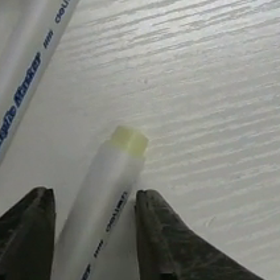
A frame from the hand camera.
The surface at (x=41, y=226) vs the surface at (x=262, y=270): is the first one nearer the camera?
Yes

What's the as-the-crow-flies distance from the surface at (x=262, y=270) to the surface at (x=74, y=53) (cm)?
Approx. 8.5 cm

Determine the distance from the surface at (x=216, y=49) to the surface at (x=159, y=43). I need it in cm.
Approx. 1.7 cm

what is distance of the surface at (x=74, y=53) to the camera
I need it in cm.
Approx. 15.3 cm

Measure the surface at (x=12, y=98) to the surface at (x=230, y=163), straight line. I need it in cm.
Approx. 6.6 cm

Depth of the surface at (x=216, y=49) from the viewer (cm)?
Approx. 15.6 cm

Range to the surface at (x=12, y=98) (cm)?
Approx. 14.4 cm

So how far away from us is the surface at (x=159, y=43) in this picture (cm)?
Approx. 15.5 cm

